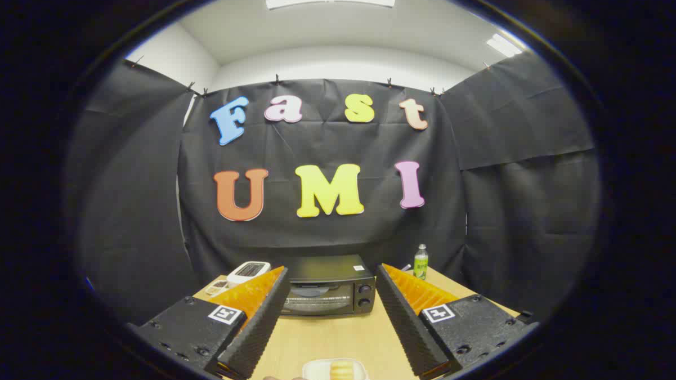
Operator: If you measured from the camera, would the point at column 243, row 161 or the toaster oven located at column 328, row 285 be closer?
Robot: toaster oven located at column 328, row 285
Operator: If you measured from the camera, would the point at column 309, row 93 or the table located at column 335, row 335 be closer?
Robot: table located at column 335, row 335
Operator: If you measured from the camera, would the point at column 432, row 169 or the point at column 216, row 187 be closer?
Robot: point at column 216, row 187
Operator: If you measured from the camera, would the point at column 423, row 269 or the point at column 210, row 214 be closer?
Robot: point at column 423, row 269
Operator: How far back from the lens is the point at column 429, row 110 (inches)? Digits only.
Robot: 44.2
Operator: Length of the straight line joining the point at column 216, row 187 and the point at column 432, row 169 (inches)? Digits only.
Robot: 50.0
